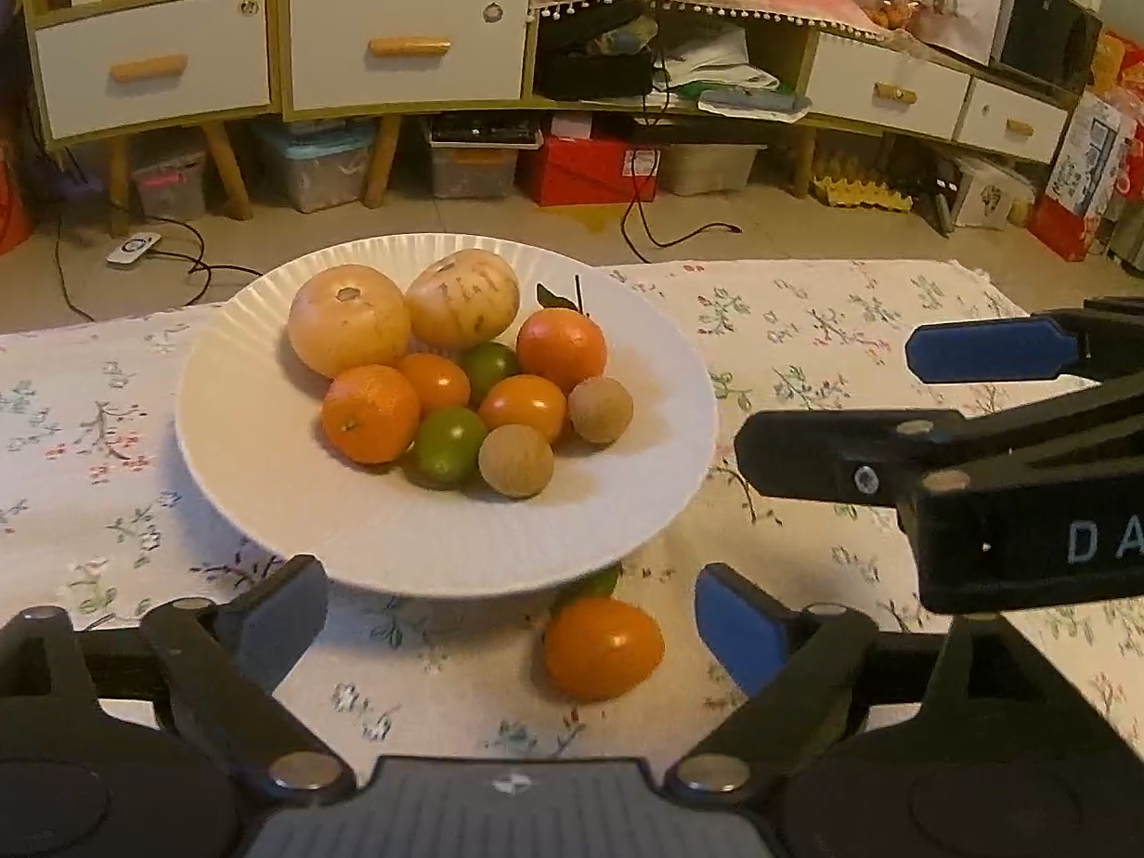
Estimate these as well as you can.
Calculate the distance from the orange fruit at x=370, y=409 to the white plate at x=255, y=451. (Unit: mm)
~46 millimeters
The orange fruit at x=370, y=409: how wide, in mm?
That'd be about 37 millimeters.
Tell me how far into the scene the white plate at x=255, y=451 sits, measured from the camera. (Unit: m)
Depth: 0.245 meters.
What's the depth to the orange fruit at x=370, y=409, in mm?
Somewhere near 253 millimeters.
